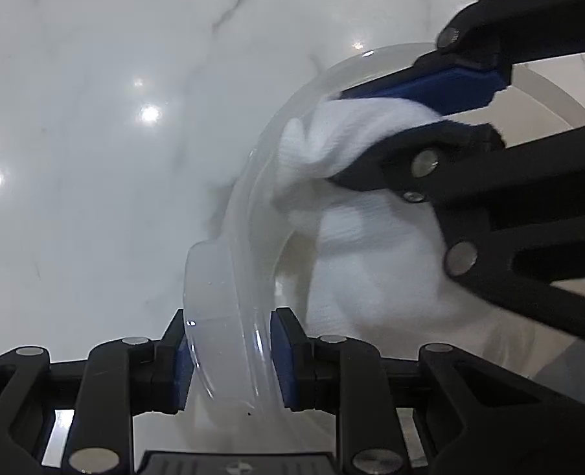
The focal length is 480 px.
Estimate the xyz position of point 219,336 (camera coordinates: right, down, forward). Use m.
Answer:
(-0.019, 0.026, 0.125)

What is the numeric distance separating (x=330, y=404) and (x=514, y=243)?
52mm

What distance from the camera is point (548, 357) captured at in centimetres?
19.5

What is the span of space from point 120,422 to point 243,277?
0.064 metres

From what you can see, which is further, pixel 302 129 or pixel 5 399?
pixel 302 129

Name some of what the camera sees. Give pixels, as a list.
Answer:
- white cloth (383, 247)
- clear plastic bowl (260, 189)

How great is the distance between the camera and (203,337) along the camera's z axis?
0.409 feet

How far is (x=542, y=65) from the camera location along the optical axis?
0.269 m

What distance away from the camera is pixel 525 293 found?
79 millimetres

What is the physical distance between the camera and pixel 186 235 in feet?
0.673

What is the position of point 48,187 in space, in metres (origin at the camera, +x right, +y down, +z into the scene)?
(-0.114, -0.022, 0.205)

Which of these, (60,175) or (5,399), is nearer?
(5,399)

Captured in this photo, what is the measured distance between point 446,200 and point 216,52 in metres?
0.180

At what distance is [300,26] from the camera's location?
253mm

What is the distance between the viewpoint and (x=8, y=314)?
0.183 metres

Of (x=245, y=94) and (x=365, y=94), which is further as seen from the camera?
(x=245, y=94)

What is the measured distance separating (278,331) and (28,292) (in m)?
0.128

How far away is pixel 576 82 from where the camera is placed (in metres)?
0.268
